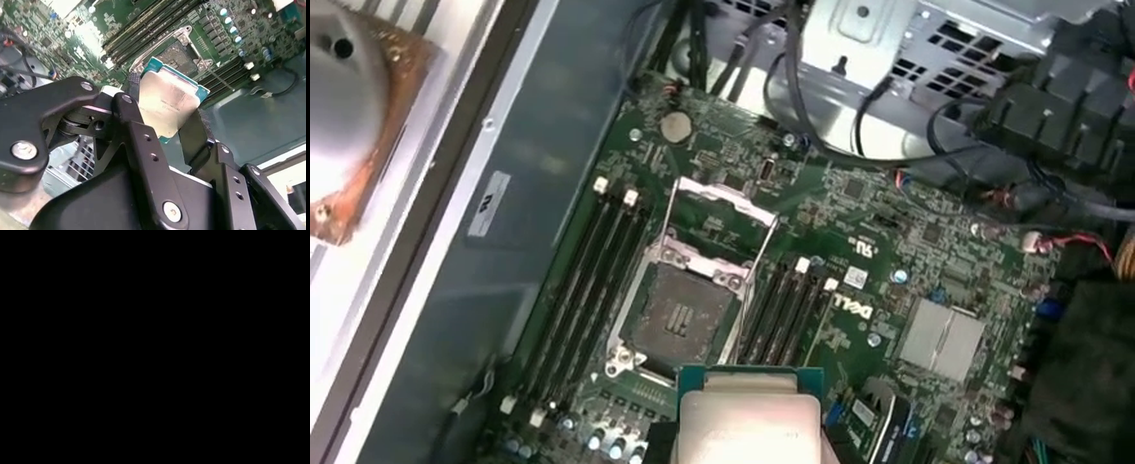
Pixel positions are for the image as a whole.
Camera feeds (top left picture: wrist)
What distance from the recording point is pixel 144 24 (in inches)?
11.30

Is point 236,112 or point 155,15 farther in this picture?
point 236,112

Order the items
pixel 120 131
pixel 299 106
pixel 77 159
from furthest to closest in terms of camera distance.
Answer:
1. pixel 77 159
2. pixel 299 106
3. pixel 120 131

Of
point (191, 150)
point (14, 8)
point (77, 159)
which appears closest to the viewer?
point (191, 150)

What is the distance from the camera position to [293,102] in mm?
261

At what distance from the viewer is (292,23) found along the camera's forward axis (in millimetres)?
286

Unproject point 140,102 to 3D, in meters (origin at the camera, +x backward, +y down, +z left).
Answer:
(-0.147, -0.008, 0.008)

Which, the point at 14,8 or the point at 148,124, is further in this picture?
the point at 14,8

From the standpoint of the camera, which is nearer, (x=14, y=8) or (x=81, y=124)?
(x=81, y=124)

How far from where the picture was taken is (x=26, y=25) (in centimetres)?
29.1

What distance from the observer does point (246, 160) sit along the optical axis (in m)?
0.243

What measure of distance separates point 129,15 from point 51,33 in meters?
0.107

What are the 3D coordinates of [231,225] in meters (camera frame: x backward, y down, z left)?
(-0.069, 0.034, -0.024)

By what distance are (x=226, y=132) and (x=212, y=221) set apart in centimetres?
23.4

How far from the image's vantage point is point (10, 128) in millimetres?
64

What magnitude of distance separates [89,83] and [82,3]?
0.712 feet

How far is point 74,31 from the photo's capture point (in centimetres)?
29.5

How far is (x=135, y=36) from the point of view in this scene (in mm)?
296

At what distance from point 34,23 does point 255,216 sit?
0.321 m

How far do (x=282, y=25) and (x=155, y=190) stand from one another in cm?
31.2

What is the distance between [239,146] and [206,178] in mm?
177

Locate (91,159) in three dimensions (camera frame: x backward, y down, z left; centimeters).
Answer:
(-39.7, 7.9, 11.0)

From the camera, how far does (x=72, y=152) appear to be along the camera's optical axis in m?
0.300
